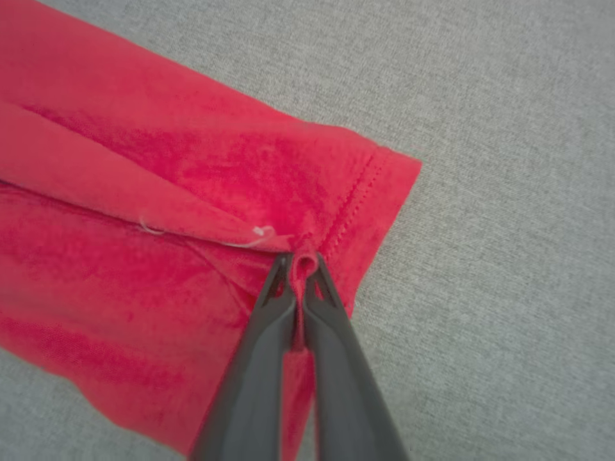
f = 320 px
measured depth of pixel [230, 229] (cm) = 12
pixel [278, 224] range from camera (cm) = 12
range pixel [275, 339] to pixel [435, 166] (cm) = 11
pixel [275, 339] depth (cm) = 7
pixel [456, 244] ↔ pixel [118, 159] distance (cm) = 14
